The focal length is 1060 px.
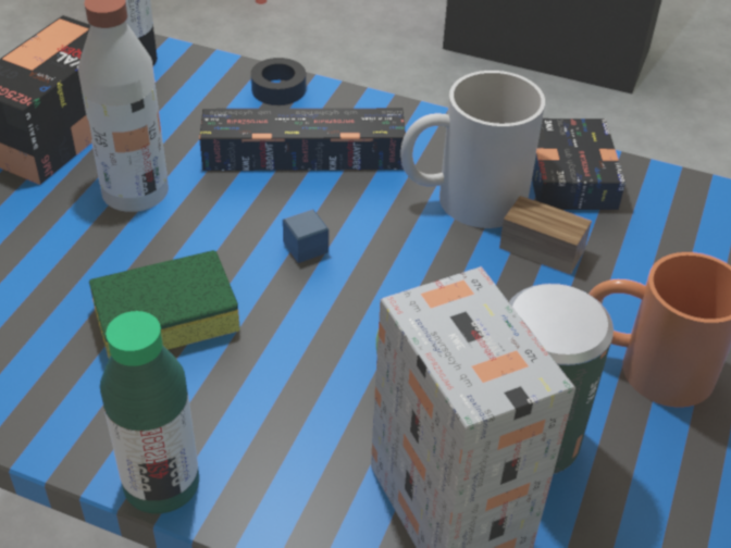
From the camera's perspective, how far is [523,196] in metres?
0.874

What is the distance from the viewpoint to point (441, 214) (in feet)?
2.922

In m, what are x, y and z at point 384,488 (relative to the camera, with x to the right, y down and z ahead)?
(0.012, 0.140, 0.691)

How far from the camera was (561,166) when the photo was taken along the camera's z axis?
891 mm

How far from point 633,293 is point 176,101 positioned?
0.483 m

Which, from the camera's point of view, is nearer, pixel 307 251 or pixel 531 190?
pixel 307 251

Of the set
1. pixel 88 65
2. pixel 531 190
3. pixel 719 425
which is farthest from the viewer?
pixel 531 190

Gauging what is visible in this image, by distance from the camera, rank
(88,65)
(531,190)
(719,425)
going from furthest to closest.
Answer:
(531,190) > (88,65) > (719,425)

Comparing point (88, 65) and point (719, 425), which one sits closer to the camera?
point (719, 425)

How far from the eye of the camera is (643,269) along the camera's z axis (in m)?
0.851

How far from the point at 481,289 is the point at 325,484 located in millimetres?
186

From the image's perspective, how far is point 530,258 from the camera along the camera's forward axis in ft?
2.798

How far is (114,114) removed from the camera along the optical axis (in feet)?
2.664

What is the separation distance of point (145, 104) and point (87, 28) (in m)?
0.163

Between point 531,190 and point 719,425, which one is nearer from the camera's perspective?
point 719,425

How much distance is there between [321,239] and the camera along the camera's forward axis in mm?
837

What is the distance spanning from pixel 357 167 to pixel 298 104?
111 mm

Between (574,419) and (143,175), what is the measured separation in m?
0.407

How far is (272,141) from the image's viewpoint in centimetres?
90.3

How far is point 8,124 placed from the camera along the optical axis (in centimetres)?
87.0

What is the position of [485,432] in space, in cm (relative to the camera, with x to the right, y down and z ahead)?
(6.1, 8.1, 54.1)

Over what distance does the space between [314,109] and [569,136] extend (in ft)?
0.733

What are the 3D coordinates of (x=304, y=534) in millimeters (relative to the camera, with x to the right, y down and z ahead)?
(-39, 165, 669)
